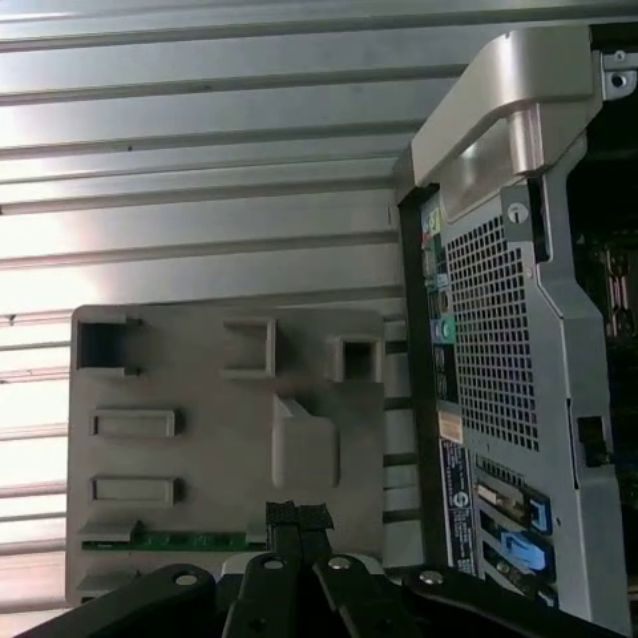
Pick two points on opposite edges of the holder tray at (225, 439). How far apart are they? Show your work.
True span ~ 21.7 cm
Edges: (68, 451), (384, 451)
Span in pixels = 384 - 68 = 316 px
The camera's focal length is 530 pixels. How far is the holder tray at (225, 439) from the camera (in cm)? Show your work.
Depth = focal length * true span / span in pixels = 530 * 21.7 / 316 = 36.4 cm
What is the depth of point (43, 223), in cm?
37.2
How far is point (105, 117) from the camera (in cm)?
37.5
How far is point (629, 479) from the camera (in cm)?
31.3
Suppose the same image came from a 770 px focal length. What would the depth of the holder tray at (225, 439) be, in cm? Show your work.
Depth = focal length * true span / span in pixels = 770 * 21.7 / 316 = 52.9 cm
